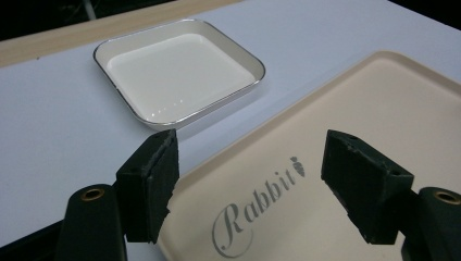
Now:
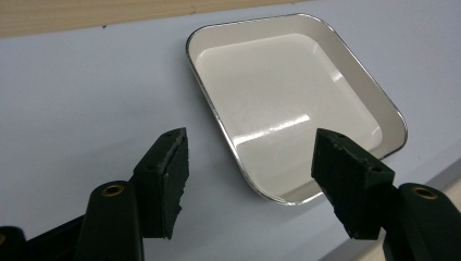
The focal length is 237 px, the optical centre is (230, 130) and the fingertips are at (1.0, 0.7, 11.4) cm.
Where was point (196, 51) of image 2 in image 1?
[104, 60]
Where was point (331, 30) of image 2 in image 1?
[207, 24]
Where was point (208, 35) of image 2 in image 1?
[112, 46]
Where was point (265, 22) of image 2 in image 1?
[158, 29]
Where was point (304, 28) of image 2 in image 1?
[190, 29]
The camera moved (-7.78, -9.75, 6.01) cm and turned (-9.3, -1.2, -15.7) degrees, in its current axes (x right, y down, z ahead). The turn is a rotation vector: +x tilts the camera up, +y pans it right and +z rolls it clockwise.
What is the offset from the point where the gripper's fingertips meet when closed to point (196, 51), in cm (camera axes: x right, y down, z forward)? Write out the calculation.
In image 1: (104, 60)
Lens distortion: small
Without the rotation = (104, 60) rotated by (9.3, 1.2, 15.7) degrees = (131, -17)
Disparity in y = -17 - 51 = -68 px
Pixels from centre = -17 - 130 = -147 px
Depth = (focal length × move down - pixels from centre × move ahead) / disparity = (237 × (-9.75) - (-147) × 6.01) / (-68) = (-2310.75 - (-883.47)) / (-68) = -1427.28 / (-68) = 21.0 cm
Right of the camera = (x - centre x) × depth / focal length = (196 - 230) × 21.0 / 237 = -3.0 cm
Down from the camera = (y - centre y) × depth / focal length = (51 - 130) × 21.0 / 237 = -7.0 cm
From the fingertips = (right, down, depth) - fingertips = (-3.0, -7.0, 21.0) - (1.0, 0.7, 11.4) = (-4.0, -7.7, 9.6) cm
Between the fingers? no
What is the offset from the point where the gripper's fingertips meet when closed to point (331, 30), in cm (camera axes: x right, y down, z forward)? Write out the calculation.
In image 1: (207, 24)
Lens distortion: small
Without the rotation = (207, 24) rotated by (9.3, 1.2, 15.7) degrees = (248, -28)
Disparity in x = 248 - 331 = -83 px
Pixels from centre = 248 - 230 = 18 px
Depth = (focal length × move right - pixels from centre × move ahead) / disparity = (237 × (-7.78) - 18 × 6.01) / (-83) = (-1843.86 - 108.18) / (-83) = -1952.04 / (-83) = 23.5 cm
Right of the camera = (x - centre x) × depth / focal length = (331 - 230) × 23.5 / 237 = 10.0 cm
Down from the camera = (y - centre y) × depth / focal length = (30 - 130) × 23.5 / 237 = -9.9 cm
From the fingertips = (right, down, depth) - fingertips = (10.0, -9.9, 23.5) - (1.0, 0.7, 11.4) = (9.0, -10.6, 12.1) cm
Between the fingers? no
